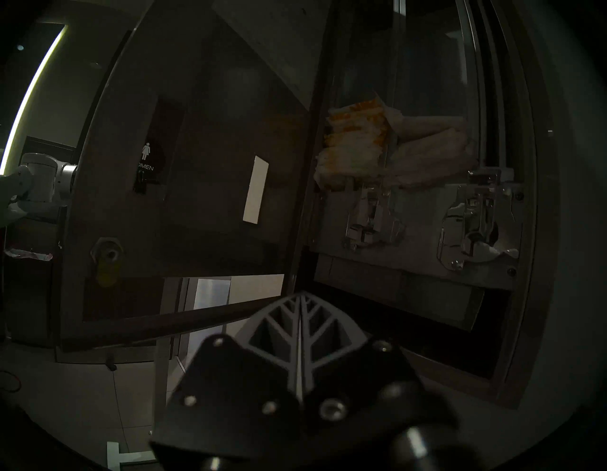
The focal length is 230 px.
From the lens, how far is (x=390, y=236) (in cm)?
26.3

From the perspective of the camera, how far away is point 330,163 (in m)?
0.349

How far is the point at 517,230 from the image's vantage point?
0.170 meters

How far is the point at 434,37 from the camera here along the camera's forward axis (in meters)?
0.333

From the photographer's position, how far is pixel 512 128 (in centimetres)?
19.5

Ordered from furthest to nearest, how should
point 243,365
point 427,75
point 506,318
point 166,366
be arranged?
1. point 166,366
2. point 427,75
3. point 506,318
4. point 243,365

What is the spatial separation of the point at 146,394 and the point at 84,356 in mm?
543

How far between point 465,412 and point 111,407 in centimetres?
175.0

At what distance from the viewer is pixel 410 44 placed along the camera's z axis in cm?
33.1

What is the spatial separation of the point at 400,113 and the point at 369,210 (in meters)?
0.139

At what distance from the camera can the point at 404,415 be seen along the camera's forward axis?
0.047 m

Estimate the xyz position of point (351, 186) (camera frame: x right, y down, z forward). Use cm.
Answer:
(7.6, -6.9, 33.2)

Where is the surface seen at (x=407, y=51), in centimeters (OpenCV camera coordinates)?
(17.3, -29.1, 32.0)

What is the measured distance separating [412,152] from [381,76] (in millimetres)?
168

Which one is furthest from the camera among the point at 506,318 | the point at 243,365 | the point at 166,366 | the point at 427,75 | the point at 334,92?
the point at 166,366

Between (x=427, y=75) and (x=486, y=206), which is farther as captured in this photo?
(x=427, y=75)

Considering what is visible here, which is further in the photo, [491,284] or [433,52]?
[433,52]

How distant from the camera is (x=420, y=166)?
0.837 feet

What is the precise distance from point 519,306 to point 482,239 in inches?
2.54

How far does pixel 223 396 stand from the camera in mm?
56

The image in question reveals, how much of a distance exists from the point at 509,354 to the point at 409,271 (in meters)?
0.123

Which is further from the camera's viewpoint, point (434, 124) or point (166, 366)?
point (166, 366)

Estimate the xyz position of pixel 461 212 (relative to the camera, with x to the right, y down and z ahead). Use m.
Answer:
(0.155, -0.020, 0.206)
